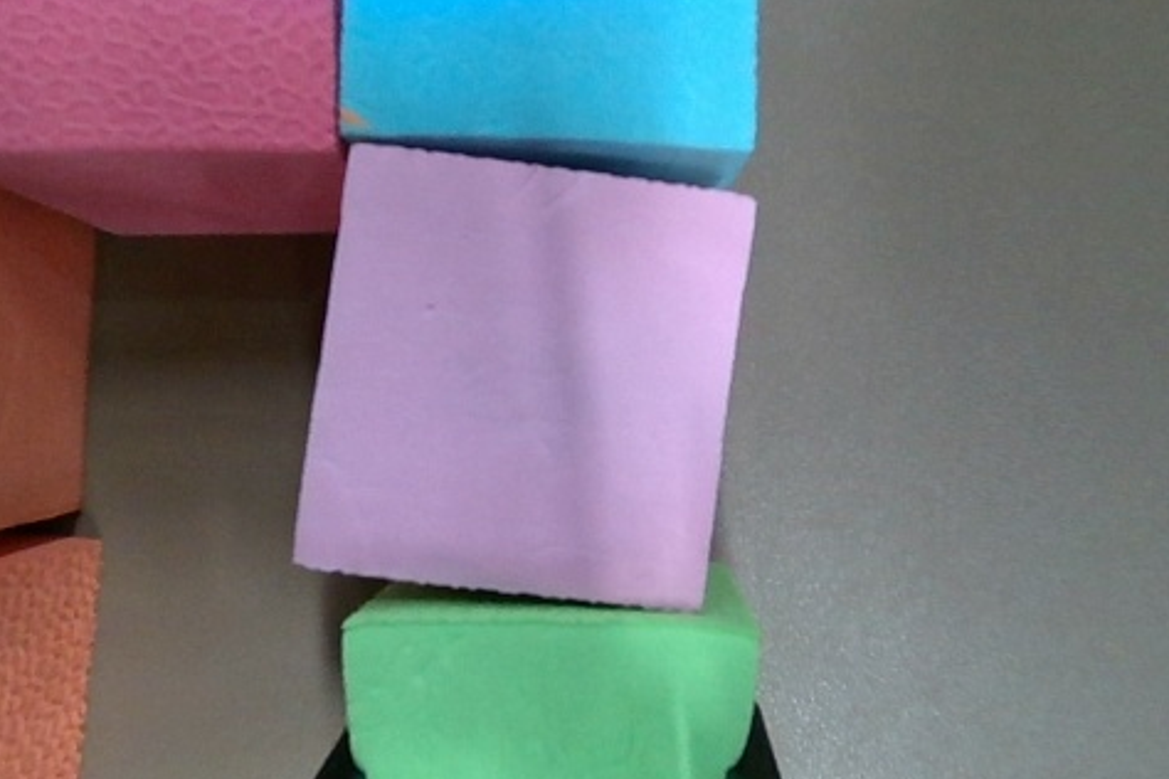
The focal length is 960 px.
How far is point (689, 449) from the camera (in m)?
0.14
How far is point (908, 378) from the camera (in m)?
0.20
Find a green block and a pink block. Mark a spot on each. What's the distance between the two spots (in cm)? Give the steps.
Green block: pixel (548, 750), depth ~ 12.9 cm
Pink block: pixel (521, 417), depth ~ 13.5 cm
Difference across the image ~ 4.5 cm
Depth difference = 13.5 - 12.9 = 0.6 cm
Straight-line distance = sqrt(difference across the image**2 + depth difference**2) = sqrt(4.5**2 + 0.6**2) = 4.5 cm
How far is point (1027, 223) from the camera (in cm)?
20.1
